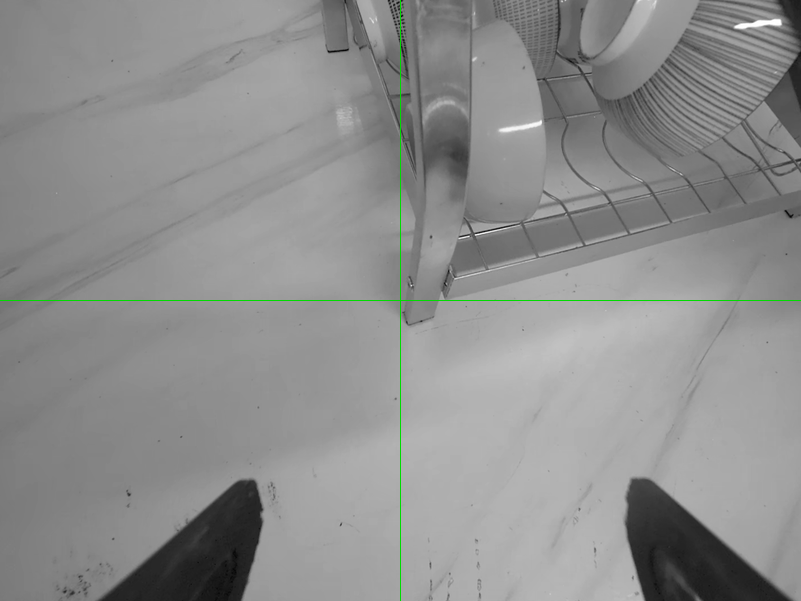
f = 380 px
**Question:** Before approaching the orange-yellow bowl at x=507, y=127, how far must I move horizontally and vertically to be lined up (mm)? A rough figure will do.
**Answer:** Relative to where the gripper currently aims, the orange-yellow bowl at x=507, y=127 lies 34 mm right and 68 mm up.

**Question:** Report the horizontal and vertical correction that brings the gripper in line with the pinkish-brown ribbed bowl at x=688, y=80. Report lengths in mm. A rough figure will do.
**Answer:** To line the gripper up with the pinkish-brown ribbed bowl at x=688, y=80, it should move 111 mm right and 88 mm up.

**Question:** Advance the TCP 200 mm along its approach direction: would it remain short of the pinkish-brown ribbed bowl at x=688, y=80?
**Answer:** no

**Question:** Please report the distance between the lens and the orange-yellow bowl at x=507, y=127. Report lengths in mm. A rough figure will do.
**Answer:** The range from the camera to the orange-yellow bowl at x=507, y=127 is 192 mm.

